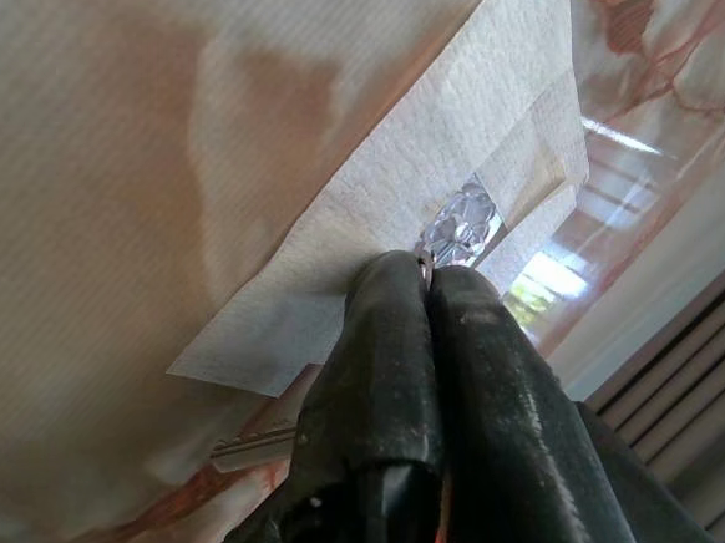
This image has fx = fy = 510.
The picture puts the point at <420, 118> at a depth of 91 millimeters.
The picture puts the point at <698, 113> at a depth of 211 millimeters.
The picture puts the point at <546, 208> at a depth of 154 millimeters.
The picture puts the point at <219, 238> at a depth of 79 millimeters.
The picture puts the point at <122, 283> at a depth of 74 millimeters.
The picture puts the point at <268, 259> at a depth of 89 millimeters.
